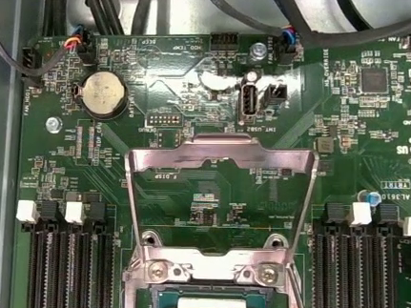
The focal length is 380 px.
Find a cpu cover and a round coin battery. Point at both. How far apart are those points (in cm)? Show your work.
Cpu cover: at (221, 157), depth ≈ 16.9 cm
Round coin battery: at (104, 93), depth ≈ 17.2 cm
Offset in the image plane ≈ 6.1 cm
Depth offset = 17.2 - 16.9 = 0.3 cm
Straight-line distance = √(offset in the image plane² + depth offset²) = √(6.1² + 0.3²) = 6.1 cm
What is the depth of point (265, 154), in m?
0.168
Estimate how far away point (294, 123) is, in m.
0.170
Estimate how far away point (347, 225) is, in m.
0.153
